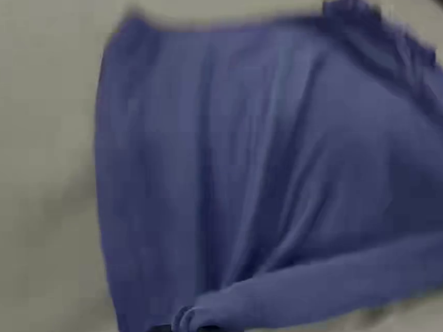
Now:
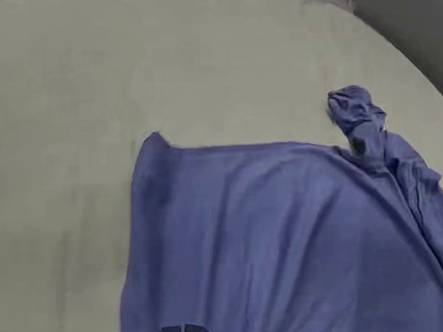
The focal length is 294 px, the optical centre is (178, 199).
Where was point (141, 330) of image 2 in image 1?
[133, 273]
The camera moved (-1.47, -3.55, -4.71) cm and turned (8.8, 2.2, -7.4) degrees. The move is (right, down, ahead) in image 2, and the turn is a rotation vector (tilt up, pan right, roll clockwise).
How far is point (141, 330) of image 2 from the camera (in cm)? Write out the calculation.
Same point in image 1: (133, 273)
Lens distortion: too large to triangulate
Estimated depth ~ 22.9 cm
